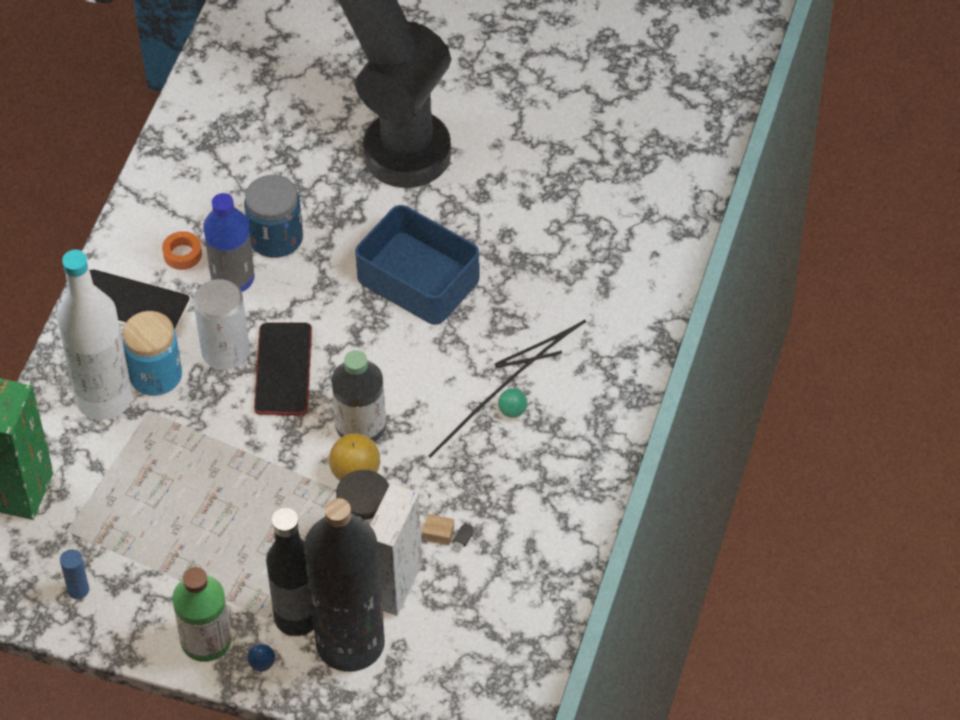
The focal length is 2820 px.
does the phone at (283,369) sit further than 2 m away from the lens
Yes

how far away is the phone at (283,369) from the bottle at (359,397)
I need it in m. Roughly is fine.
Approximately 0.2 m

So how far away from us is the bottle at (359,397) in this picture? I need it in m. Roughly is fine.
Approximately 3.6 m

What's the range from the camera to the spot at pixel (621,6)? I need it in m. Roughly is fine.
Approximately 4.2 m

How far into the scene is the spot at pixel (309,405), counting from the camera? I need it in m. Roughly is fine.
Approximately 3.8 m

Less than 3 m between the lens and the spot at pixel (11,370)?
No

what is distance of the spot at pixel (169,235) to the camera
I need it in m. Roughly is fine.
Approximately 3.9 m

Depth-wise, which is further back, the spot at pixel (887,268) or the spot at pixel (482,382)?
The spot at pixel (887,268)

